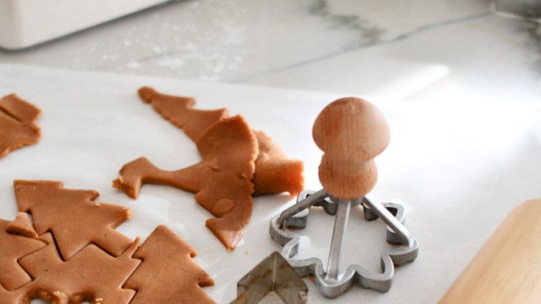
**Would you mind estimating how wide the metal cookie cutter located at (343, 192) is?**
62 mm

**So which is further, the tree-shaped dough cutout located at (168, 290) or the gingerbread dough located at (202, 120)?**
the gingerbread dough

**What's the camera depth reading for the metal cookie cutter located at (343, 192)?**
585 mm

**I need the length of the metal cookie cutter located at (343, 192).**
93 mm

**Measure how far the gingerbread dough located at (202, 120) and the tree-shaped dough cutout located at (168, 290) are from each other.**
152 mm

